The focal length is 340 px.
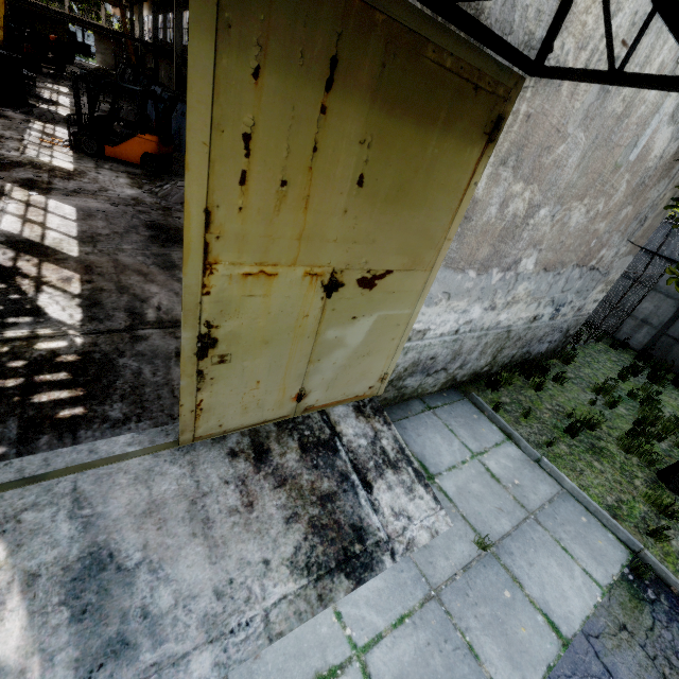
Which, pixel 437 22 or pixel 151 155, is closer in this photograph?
pixel 437 22

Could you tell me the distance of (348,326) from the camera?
12.6 feet

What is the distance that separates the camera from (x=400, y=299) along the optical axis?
405cm

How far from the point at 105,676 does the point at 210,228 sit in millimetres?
3223

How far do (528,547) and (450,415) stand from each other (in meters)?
2.15

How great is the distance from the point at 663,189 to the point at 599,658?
7.33 metres

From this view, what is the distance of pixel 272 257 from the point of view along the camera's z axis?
9.25 ft

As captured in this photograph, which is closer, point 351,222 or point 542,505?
point 351,222

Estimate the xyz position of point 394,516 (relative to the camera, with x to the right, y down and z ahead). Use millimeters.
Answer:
(636, 2055, 3949)

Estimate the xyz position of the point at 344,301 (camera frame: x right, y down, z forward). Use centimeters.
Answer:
(5, -40, 357)

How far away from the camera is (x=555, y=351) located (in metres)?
8.66

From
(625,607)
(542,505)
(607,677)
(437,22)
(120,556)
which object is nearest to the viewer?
(437,22)

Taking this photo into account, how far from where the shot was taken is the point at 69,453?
322 cm

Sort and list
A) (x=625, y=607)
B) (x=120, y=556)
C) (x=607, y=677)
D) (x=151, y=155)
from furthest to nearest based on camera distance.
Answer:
(x=151, y=155) → (x=625, y=607) → (x=607, y=677) → (x=120, y=556)

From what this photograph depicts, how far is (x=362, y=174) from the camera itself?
2801 mm

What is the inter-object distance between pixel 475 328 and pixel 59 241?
7.68m

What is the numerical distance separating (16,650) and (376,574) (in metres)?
2.82

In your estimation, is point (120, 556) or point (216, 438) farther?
point (216, 438)

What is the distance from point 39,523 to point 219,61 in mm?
3654

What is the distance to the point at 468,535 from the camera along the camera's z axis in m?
4.10

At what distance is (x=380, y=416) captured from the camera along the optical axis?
4895 mm

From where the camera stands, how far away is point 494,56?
9.27 feet

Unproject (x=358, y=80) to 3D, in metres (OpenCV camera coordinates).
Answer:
(0.13, -1.80, 2.35)
